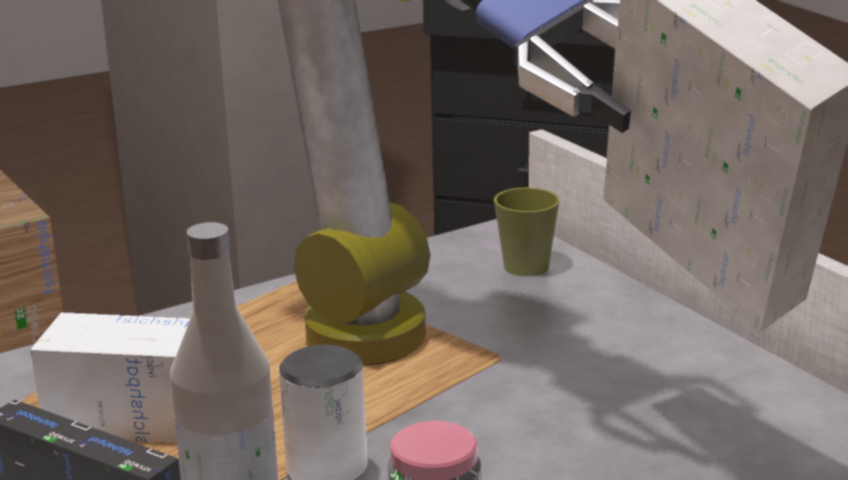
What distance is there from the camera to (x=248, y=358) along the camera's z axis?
1.074 metres

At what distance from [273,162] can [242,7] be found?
0.286m

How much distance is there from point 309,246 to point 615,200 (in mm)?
337

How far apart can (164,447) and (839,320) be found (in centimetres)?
67.7

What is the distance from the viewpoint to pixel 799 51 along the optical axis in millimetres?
1054

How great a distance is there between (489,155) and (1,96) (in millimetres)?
2423

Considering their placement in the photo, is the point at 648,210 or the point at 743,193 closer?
the point at 743,193

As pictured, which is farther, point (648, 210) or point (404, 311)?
point (404, 311)

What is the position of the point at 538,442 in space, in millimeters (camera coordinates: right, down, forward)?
(107, 189, 1340)

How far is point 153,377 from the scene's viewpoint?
132.4cm

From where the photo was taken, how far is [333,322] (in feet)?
4.914

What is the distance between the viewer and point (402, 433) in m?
1.090

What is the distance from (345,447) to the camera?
125.9 centimetres

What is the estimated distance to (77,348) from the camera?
4.362 ft

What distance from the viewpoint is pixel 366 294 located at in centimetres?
144.0

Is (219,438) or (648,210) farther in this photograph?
(648,210)

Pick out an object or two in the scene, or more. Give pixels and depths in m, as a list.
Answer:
- can (323, 413): 1.239 m
- bottle (220, 376): 1.063 m

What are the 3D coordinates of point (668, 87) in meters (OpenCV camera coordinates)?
(0.195, -0.122, 1.144)
